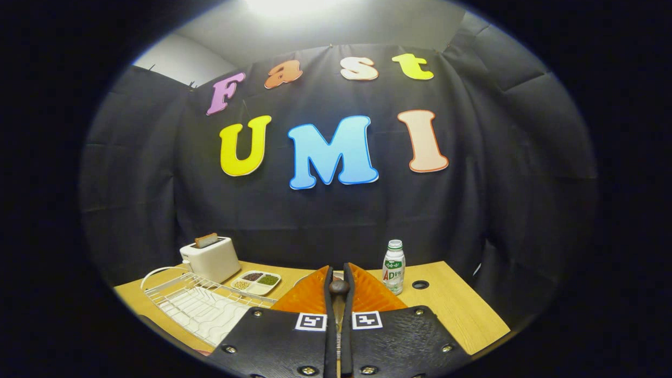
At what distance from the camera does the spot at pixel <277, 269> appear? Round it. Reply in plain English. It's about 63 cm away.
What's the as-the-crow-flies distance from the small drink bottle at <393, 267> to the white toaster at <209, 257>? Round it. Reply in plain English. approx 57 cm
how far away is the small drink bottle at <393, 267> from the camera in this shot
Round it. Reply in plain English. About 39 cm from the camera.
